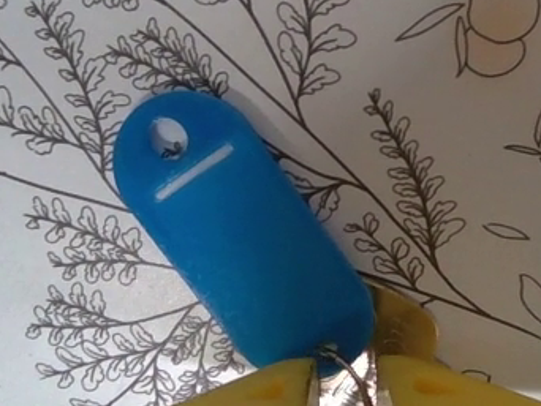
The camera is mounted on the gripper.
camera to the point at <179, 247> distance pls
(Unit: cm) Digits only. 9.2
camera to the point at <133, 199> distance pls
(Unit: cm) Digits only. 9.2
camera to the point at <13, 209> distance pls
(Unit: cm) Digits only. 10.1
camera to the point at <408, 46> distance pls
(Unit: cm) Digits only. 8.0
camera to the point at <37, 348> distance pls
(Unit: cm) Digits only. 11.0
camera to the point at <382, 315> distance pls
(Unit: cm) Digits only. 9.5
